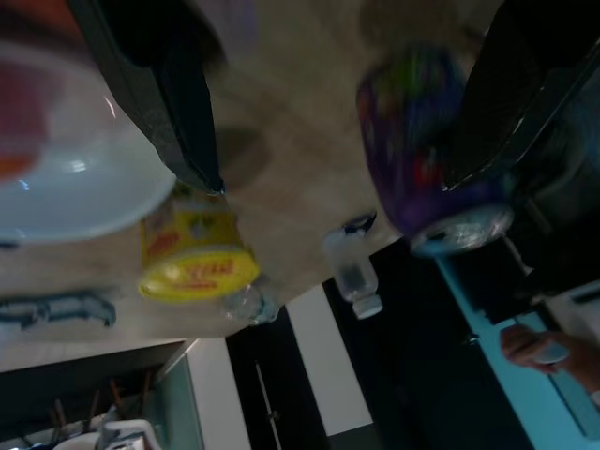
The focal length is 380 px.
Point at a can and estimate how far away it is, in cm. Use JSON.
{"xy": [197, 258], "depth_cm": 26.4}
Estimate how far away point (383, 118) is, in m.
0.216
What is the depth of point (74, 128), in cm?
25.0
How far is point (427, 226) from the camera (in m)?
0.192
